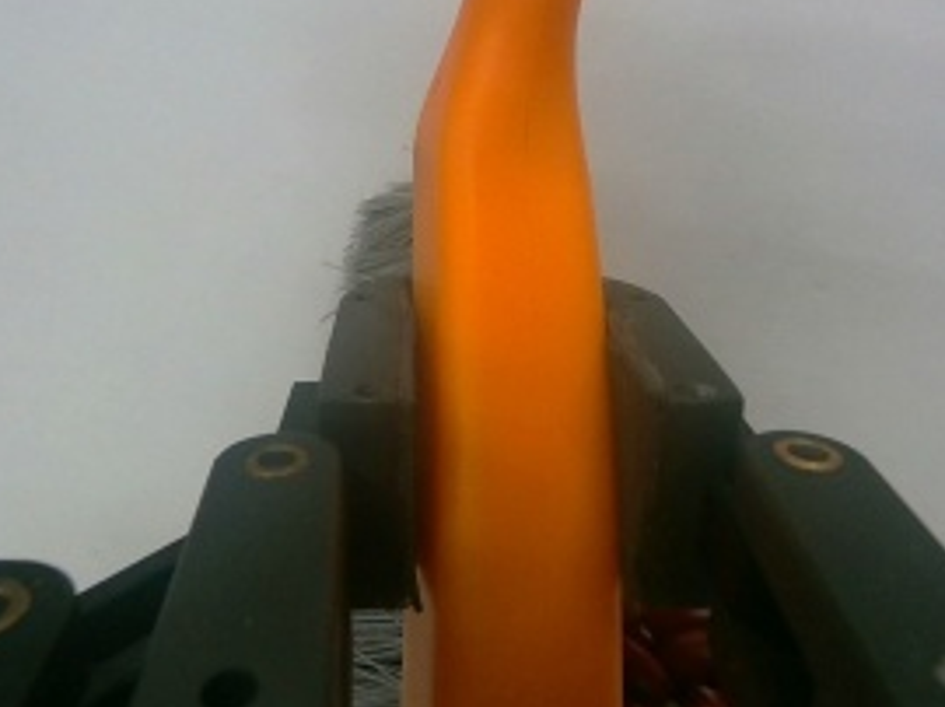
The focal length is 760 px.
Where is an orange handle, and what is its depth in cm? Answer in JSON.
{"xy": [512, 365], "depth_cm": 8.9}
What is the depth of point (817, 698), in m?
0.057
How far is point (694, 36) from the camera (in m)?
0.165
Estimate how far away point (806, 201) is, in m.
0.148
